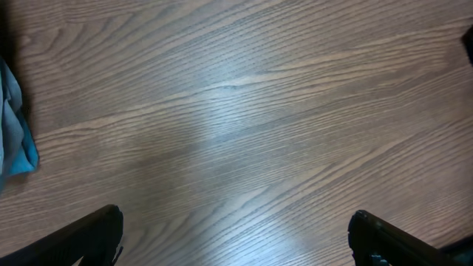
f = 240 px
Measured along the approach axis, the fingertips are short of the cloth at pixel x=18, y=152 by 16.4 cm.
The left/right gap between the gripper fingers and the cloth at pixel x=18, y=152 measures 25.1 cm left.
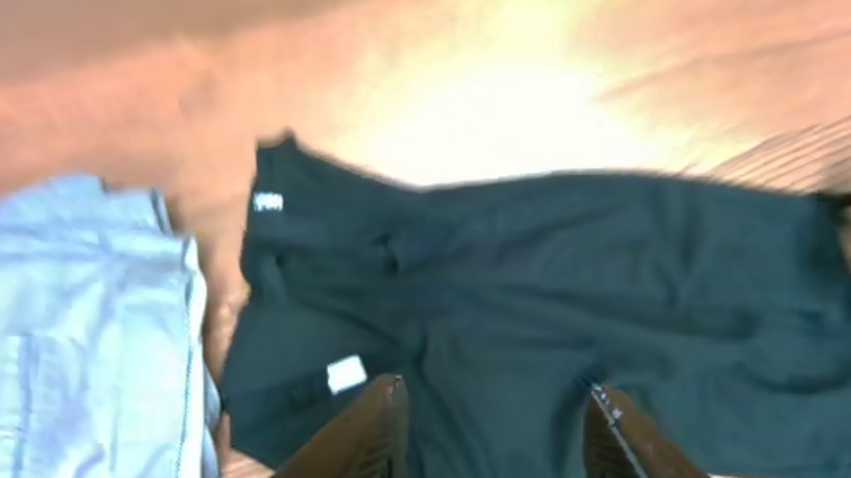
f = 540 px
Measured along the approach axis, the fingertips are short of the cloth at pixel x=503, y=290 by 32.7 cm.
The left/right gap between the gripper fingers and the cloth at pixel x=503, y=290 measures 0.3 cm right.
